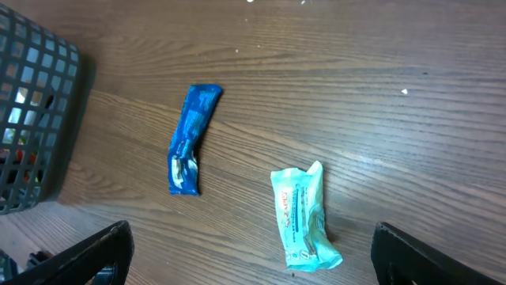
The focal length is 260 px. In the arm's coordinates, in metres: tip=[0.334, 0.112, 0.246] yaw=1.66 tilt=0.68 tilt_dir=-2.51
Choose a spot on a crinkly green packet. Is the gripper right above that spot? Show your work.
Crinkly green packet: at (311, 254)
Going straight down, the gripper lands at: (327, 194)
Offset right in the image: about -0.014 m
Offset up in the image: about -0.063 m
Image right, in the arm's axes = (cos(yaw), sin(yaw)) = (cos(1.66), sin(1.66)) = (-0.089, 0.996)
Image up, in the arm's axes = (-sin(yaw), cos(yaw)) = (-0.996, -0.089)
Move = offset right * image right + offset up * image up = -0.014 * (-0.089, 0.996) + (-0.063) * (-0.996, -0.089) = (0.064, -0.008) m
Goal = tip + move = (0.334, 0.112) + (0.064, -0.008) = (0.398, 0.104) m
Length of the move = sqrt(0.064^2 + (-0.008)^2) = 0.064 m
Lined up (within 0.02 m)? 0.064 >= 0.02, so no
